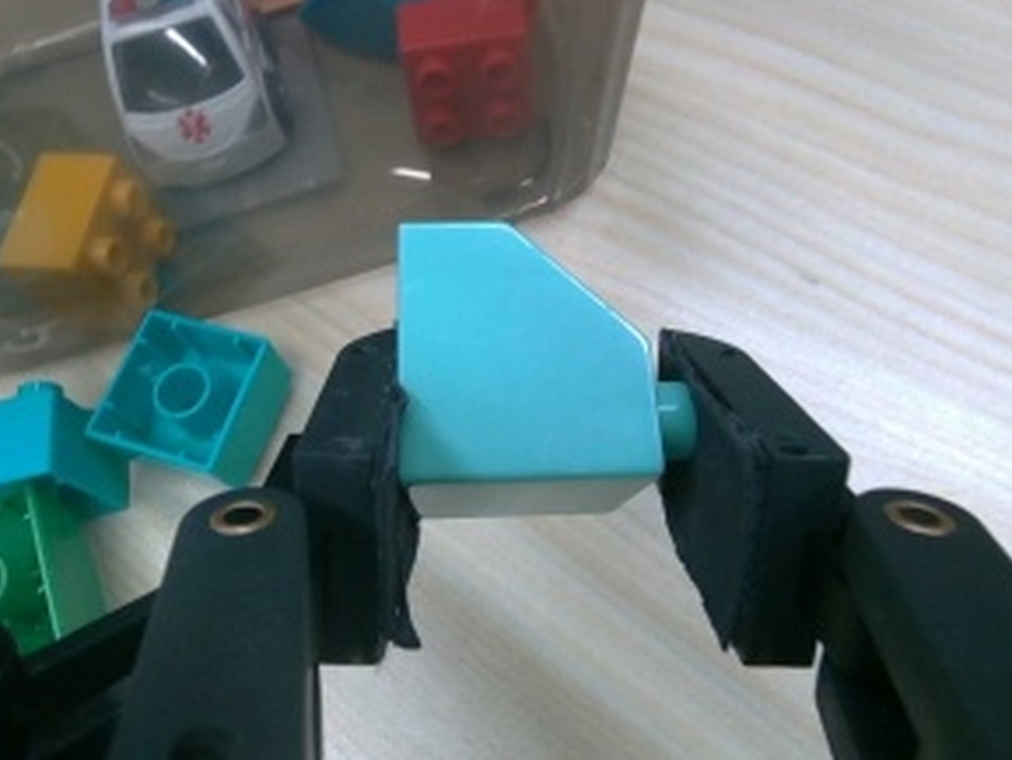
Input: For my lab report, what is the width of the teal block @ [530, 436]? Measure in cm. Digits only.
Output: 2.9
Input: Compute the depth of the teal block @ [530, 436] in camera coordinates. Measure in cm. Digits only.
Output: 8.5
